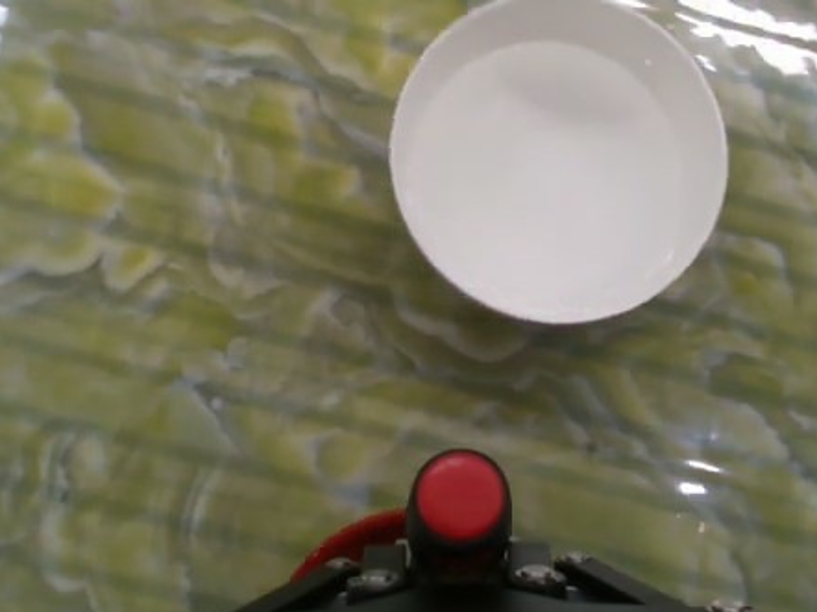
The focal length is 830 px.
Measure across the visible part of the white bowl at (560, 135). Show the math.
Physical span: about 18.2 cm
Edges: (390, 161), (725, 161)
Span in pixels = 725 - 390 = 335 px
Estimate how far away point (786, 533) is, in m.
0.529
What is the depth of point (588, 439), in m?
0.524
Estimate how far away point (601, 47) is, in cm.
48.3
